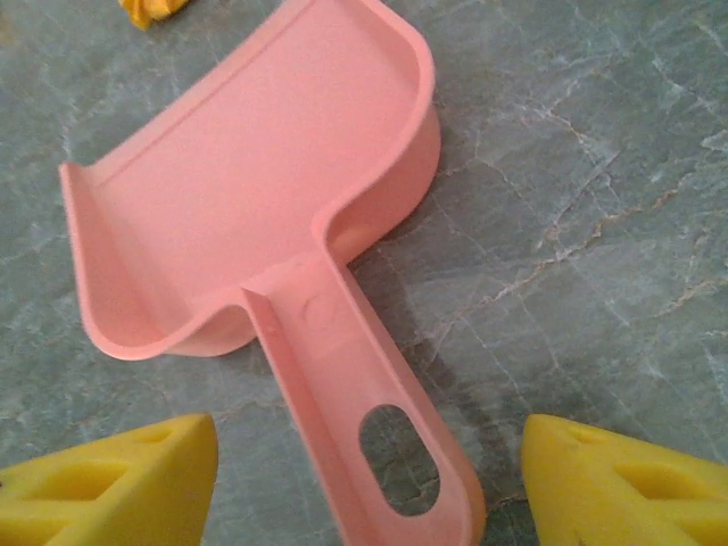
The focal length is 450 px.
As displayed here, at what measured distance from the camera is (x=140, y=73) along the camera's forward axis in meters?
0.217

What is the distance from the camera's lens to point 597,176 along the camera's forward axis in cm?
12.6

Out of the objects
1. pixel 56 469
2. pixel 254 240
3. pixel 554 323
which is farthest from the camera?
pixel 254 240

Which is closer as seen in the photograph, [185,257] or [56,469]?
[56,469]

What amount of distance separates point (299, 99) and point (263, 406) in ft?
0.375

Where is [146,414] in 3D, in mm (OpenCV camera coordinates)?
(-81, 53, 160)

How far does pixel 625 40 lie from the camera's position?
13.4 centimetres

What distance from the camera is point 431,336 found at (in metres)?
0.131

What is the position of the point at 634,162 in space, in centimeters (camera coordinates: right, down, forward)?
(7.4, -3.0, 12.3)

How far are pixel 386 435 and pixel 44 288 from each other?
172 millimetres

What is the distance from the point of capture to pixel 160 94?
0.207 m

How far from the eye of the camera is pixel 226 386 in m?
0.151

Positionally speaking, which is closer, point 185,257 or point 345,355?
point 345,355

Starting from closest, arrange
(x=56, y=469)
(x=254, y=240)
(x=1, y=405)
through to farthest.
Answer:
1. (x=56, y=469)
2. (x=254, y=240)
3. (x=1, y=405)

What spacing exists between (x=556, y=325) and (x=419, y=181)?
0.056 meters

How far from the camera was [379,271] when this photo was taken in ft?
0.467

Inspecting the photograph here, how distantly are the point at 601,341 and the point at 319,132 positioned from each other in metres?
0.116

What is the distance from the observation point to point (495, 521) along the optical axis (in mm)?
112

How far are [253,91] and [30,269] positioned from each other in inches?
5.33

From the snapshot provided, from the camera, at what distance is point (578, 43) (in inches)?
5.47

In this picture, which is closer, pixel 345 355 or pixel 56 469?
pixel 56 469

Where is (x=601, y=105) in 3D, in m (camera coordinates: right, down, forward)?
(0.069, -0.049, 0.131)

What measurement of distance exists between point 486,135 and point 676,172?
5.3 centimetres
